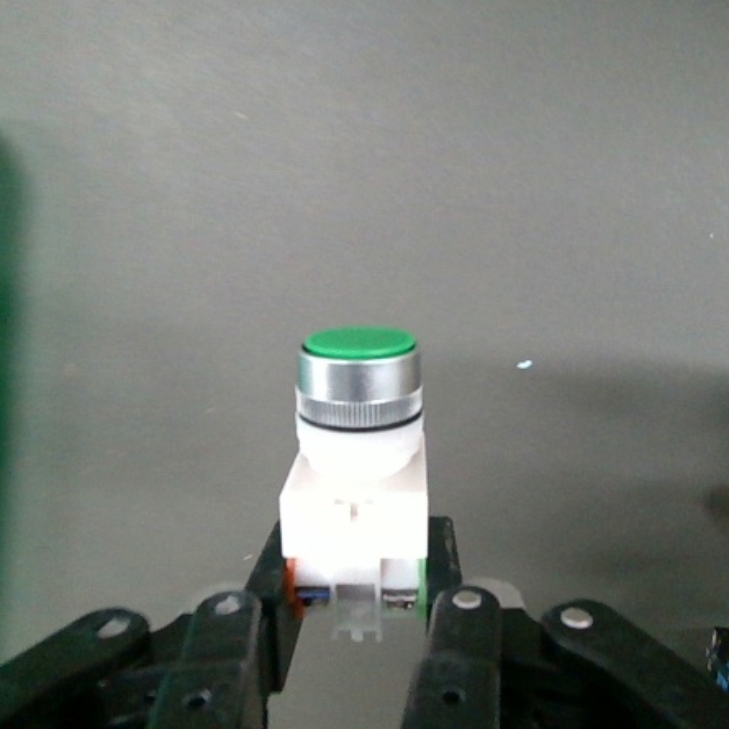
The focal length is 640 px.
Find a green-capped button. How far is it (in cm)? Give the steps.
Location: (339, 343)
Edges: (305, 343), (415, 343)
Apparent size = 415 - 305 = 110 px
True size: about 2.4 cm
Distance from the camera = focal length * true size / apparent size = 640 * 2.4 / 110 = 14.0 cm
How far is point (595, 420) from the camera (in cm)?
31.5
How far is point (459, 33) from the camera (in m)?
0.282
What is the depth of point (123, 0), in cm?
28.2
